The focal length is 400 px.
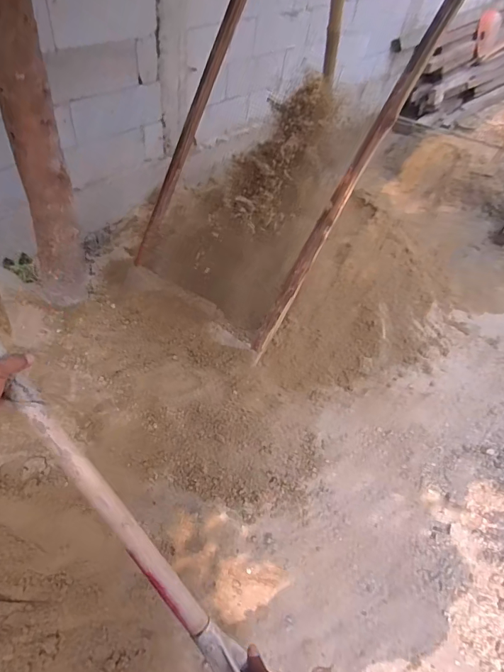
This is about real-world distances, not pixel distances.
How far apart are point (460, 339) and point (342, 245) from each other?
0.828 meters

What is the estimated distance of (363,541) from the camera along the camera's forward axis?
1511 millimetres

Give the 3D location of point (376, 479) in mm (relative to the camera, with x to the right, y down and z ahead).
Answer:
(514, 620, 1710)

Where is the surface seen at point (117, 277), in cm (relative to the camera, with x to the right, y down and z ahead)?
(-77.8, -31.7, 220.0)

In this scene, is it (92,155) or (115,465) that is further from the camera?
(92,155)

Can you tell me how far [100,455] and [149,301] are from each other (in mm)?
851

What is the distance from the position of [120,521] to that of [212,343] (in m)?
1.355

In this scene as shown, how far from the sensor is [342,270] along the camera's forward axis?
216.1cm

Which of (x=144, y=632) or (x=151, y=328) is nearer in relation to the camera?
(x=144, y=632)

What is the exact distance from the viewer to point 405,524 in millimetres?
1591

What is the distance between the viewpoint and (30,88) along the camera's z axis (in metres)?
1.321

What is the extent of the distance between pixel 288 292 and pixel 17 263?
144.0 cm

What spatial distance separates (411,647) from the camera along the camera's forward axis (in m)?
1.319

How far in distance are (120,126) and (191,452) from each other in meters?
1.874

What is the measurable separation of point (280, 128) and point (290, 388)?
1137mm

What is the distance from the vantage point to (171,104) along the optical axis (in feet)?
7.983

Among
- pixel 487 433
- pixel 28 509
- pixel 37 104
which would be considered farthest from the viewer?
pixel 487 433

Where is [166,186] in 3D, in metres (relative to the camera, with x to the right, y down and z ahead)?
(-0.436, -0.718, 1.983)

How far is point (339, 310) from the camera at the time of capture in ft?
7.113

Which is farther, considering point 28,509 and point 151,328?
point 151,328

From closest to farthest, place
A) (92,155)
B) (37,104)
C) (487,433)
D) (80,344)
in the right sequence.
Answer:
(37,104)
(80,344)
(487,433)
(92,155)

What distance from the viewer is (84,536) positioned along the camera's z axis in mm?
1265

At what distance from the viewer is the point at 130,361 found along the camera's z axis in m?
1.742
